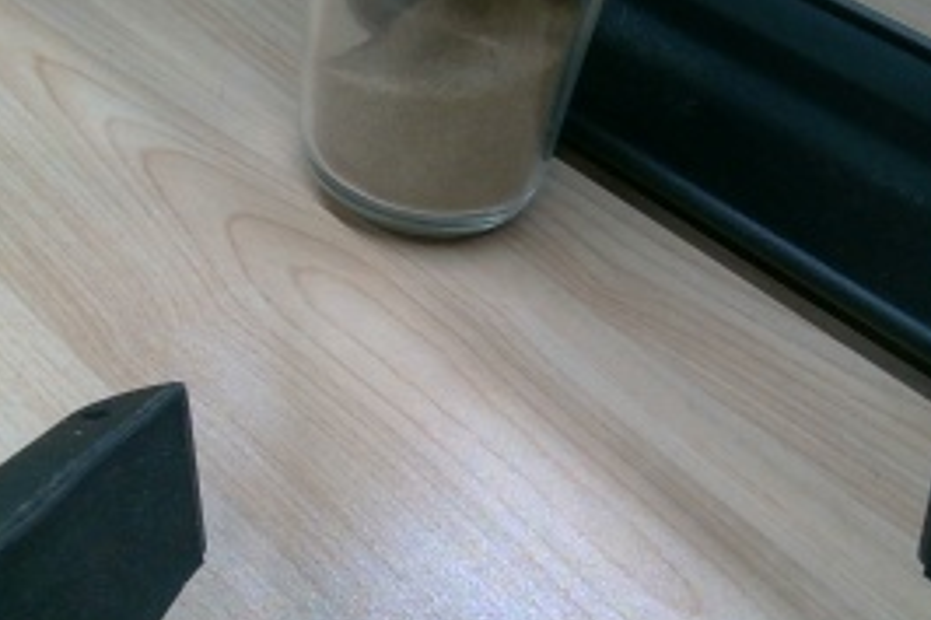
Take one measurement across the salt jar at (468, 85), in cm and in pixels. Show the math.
True size ~ 5.6 cm
Opposite edges: (306, 85), (568, 85)
Size in the image = 568 - 306 = 262 px
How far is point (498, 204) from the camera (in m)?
0.174
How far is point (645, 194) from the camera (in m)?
0.215
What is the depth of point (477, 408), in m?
0.149
